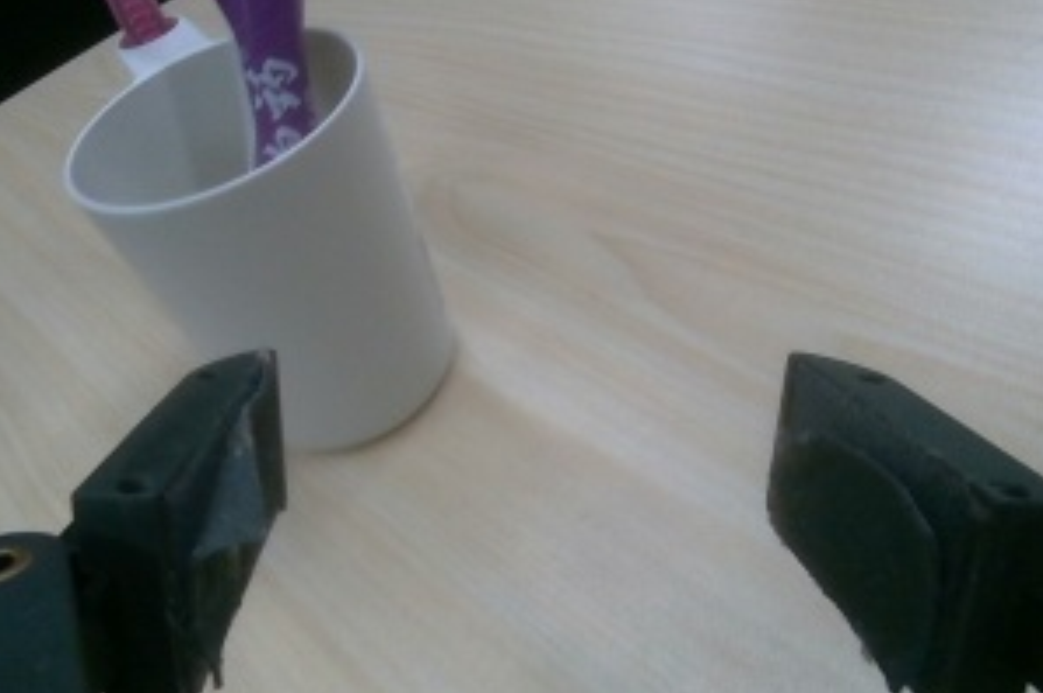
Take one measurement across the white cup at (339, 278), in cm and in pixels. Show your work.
Physical size ≈ 11.6 cm
Opposite edges: (169, 68), (433, 394)
Apparent size = √((433 − 169)² + (394 − 68)²) = 419 px
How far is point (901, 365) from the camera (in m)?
0.199
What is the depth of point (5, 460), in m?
0.263
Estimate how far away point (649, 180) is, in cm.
27.4
